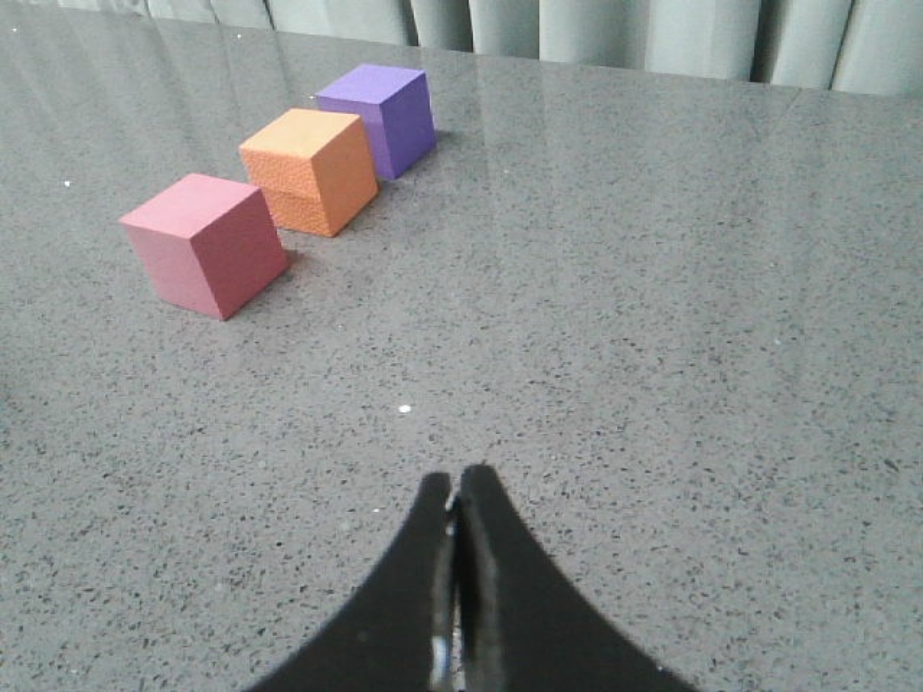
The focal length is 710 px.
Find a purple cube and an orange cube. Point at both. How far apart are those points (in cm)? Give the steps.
Purple cube: pixel (390, 97), depth ≈ 50.5 cm
Orange cube: pixel (309, 159), depth ≈ 44.8 cm
Difference in the image plane ≈ 7.3 cm
Depth difference = 50.5 - 44.8 = 5.7 cm
Distance = √(difference in the image plane² + depth difference²) = √(7.3² + 5.7²) = 9.3 cm
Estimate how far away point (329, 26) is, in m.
0.808
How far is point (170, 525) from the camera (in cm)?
31.7
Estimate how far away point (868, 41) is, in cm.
52.4
